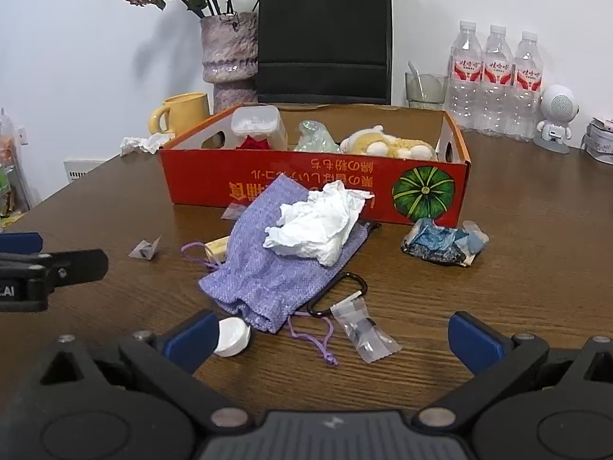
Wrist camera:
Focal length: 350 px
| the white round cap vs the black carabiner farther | The black carabiner |
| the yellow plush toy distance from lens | 40.2 centimeters |
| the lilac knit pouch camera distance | 25.8 centimeters |
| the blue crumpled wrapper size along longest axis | 7.5 centimeters |
